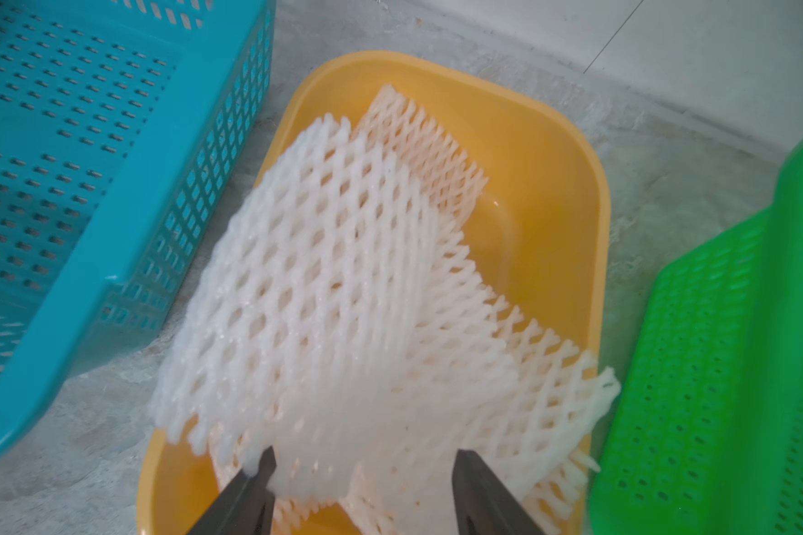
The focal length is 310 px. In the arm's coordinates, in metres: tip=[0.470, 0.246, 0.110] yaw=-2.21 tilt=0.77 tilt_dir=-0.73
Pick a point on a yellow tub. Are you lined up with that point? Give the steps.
Yellow tub: pixel (554, 188)
Where the gripper would land if lowered vertically: (351, 429)
Offset right in the picture: about 0.112 m
Offset up in the picture: about 0.126 m
Picture right, in the arm's axes = (cos(yaw), sin(yaw)) = (cos(-2.21), sin(-2.21)) = (-0.597, -0.803)
Picture up, in the arm's axes = (-sin(yaw), cos(yaw)) = (0.803, -0.597)
Move = offset right * picture right + offset up * picture up = 0.112 * (-0.597, -0.803) + 0.126 * (0.803, -0.597) = (0.034, -0.165) m
New position = tip + move = (0.470, 0.246) + (0.034, -0.165) = (0.504, 0.081) m
Distance to move = sqrt(0.034^2 + (-0.165)^2) = 0.168 m
Lined up (within 0.02 m)? 0.168 >= 0.02, so no
